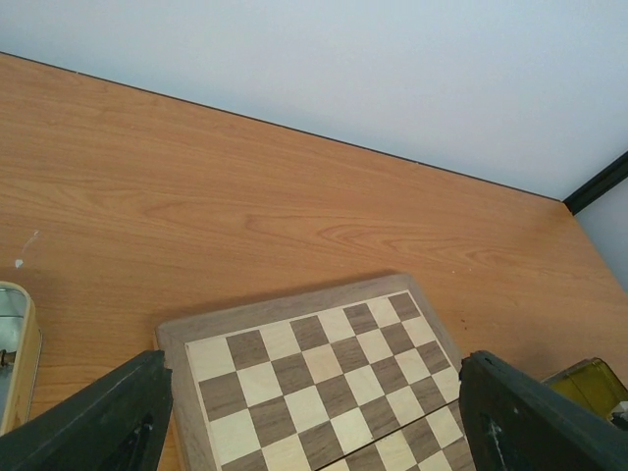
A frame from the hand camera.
whether the spot at pixel (495, 94) is farther from the viewer than the spot at pixel (74, 147)
A) Yes B) No
A)
Not the pixel distance, the real one: how far is the spot at pixel (523, 84) from the spot at pixel (27, 16)?
A) 679 mm B) 1159 mm
A)
Which is the more distant of the spot at pixel (592, 303) and the spot at pixel (189, 106)?
A) the spot at pixel (189, 106) B) the spot at pixel (592, 303)
B)
the spot at pixel (27, 16) vs the spot at pixel (523, 84), which is further away
A) the spot at pixel (27, 16) B) the spot at pixel (523, 84)
B)
Is it more than 1000 mm from the camera to the spot at pixel (566, 253)?
A) Yes B) No
B)
Estimate the true distance between the spot at pixel (566, 253) and the spot at pixel (189, 106).
A) 339 mm B) 1334 mm C) 171 mm D) 672 mm
D)
